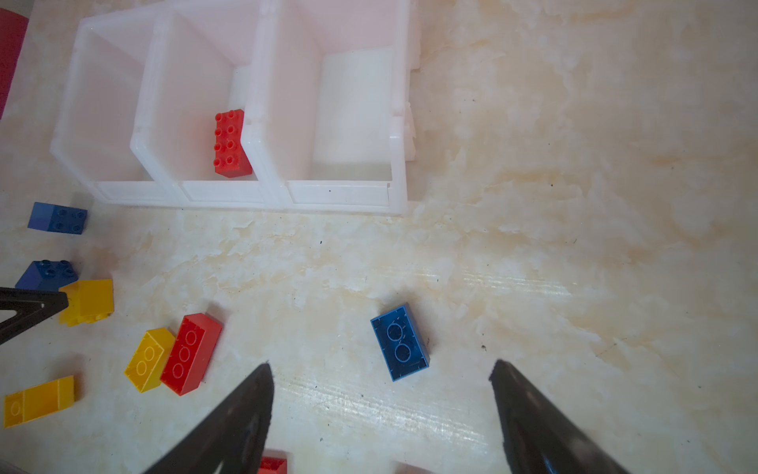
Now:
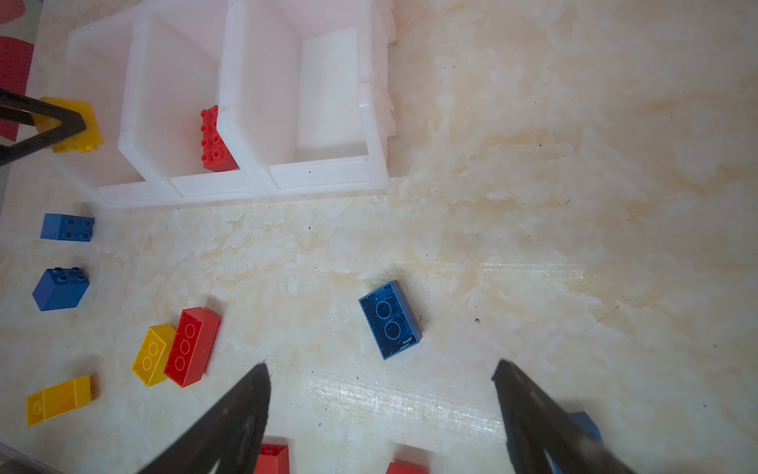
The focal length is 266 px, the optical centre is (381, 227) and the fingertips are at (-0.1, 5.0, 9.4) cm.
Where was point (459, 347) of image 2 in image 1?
[465, 372]
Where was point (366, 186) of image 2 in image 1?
[384, 210]
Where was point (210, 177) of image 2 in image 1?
[224, 184]
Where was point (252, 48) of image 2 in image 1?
[280, 63]
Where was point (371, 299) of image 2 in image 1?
[383, 320]
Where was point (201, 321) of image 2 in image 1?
[203, 329]
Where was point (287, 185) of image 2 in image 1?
[305, 201]
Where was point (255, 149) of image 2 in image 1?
[276, 164]
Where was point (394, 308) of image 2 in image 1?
[405, 330]
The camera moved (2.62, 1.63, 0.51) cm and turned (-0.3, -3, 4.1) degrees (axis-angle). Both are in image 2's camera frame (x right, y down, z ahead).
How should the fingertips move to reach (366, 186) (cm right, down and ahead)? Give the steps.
Match in image 1: (384, 210)
Lens distortion: small
Without the rotation = (384, 210) rotated by (0.3, 3, -4.1) degrees = (397, 208)
Parallax in x = 397 - 366 = 31 px
Pixels from centre = 397 - 381 = 16 px
Depth = (focal length × move right - pixels from centre × move ahead) / parallax = (266 × 2.62 - 16 × 0.51) / 31 = (696.92 - 8.16) / 31 = 688.76 / 31 = 22.2 cm
Right of the camera ≈ -1.2 cm
Down from the camera ≈ -3.2 cm
From the fingertips = (right, down, depth) - fingertips = (-1.2, -3.2, 22.2) - (-0.1, 5.0, 9.4) = (-1.1, -8.2, 12.8) cm
Would closing now pinch that exact spot? no
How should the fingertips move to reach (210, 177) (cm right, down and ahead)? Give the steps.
Match in image 1: (224, 184)
Lens distortion: small
Without the rotation = (224, 184) rotated by (0.3, 3, -4.1) degrees = (240, 194)
Parallax in x = 240 - 210 = 30 px
Pixels from centre = 240 - 381 = -141 px
Depth = (focal length × move right - pixels from centre × move ahead) / parallax = (266 × 2.62 - (-141) × 0.51) / 30 = (696.92 - (-71.91)) / 30 = 768.83 / 30 = 25.6 cm
Right of the camera ≈ -16.5 cm
Down from the camera ≈ -4.5 cm
From the fingertips = (right, down, depth) - fingertips = (-16.5, -4.5, 25.6) - (-0.1, 5.0, 9.4) = (-16.4, -9.5, 16.2) cm
Would closing now pinch that exact spot? no
